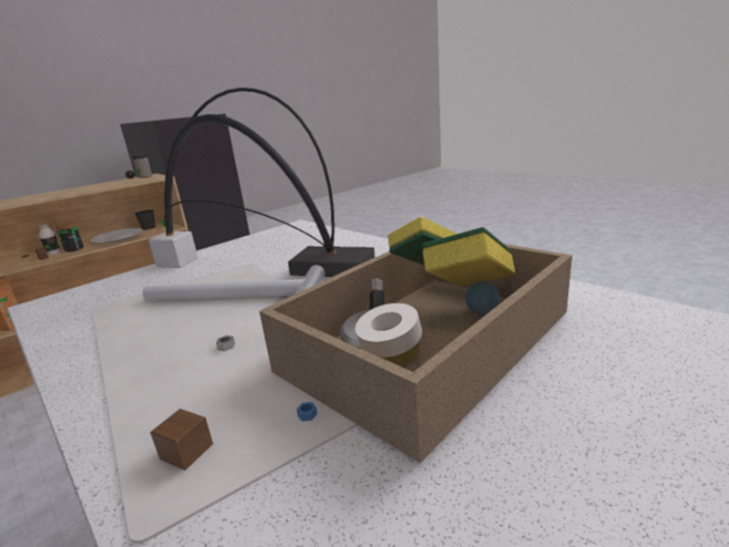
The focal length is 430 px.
In this image, which is closer: the ball at (482, 297) or the nut at (306, 411)?
Answer:
The nut sits closer.
In this image, which is closer: point (424, 277) or point (394, 242)?
Answer:
Point (394, 242) sits closer.
In this image, which is closer: the hammer at (234, 288) or point (346, 542)?
Answer:
Point (346, 542) sits closer.
In this image, which is closer: point (155, 293) or point (615, 489)?
Answer:
Point (615, 489) sits closer.
In this image, which is closer: point (569, 304) or point (676, 473)?
Answer:
Point (676, 473) sits closer.
